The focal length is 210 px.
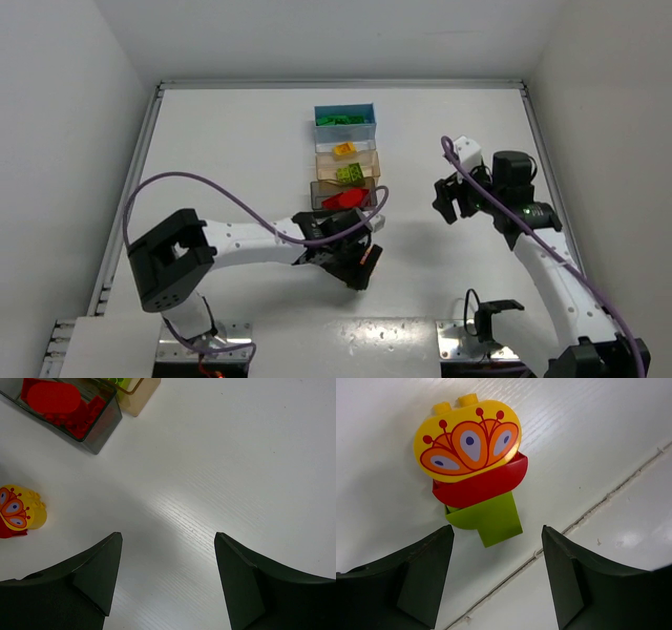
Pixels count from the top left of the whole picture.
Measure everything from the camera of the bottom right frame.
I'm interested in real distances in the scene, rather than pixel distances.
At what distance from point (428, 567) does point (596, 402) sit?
0.555 ft

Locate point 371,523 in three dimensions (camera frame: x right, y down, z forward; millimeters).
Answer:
(-101, 14, 152)

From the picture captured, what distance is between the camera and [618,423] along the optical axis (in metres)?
0.176

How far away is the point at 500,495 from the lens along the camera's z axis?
0.455 ft

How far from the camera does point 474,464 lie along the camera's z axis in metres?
0.124

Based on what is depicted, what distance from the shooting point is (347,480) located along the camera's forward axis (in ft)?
0.445

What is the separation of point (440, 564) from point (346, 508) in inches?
3.25

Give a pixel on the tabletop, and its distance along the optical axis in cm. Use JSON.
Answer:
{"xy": [597, 499], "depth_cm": 20.9}

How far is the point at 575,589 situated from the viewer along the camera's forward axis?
0.080 meters

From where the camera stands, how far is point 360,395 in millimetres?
118

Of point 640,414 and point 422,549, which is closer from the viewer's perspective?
point 422,549

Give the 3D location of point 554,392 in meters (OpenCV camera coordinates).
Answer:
(0.036, -0.082, 0.149)

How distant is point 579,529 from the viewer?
0.214 metres

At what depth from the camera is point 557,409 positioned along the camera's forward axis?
6.12 inches

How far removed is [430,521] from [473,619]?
132 millimetres

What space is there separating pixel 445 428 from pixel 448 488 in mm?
35

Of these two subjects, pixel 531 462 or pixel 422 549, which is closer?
pixel 422 549

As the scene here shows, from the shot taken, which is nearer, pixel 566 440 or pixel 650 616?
pixel 650 616
